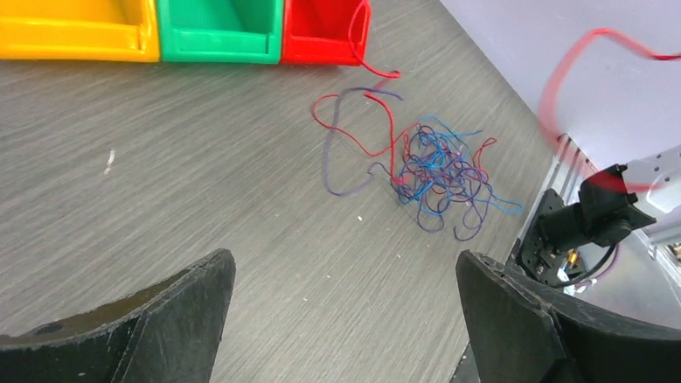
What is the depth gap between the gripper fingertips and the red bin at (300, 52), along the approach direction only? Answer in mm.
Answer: Approx. 328 millimeters.
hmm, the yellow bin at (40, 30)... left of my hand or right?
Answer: Left, no doubt.
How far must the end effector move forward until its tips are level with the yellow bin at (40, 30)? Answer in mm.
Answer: Estimated 205 millimeters.
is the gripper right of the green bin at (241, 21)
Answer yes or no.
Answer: Yes.
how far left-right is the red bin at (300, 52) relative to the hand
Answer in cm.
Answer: 6.1 centimeters to the left, approximately.
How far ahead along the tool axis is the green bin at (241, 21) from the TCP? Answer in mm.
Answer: Roughly 365 millimeters.
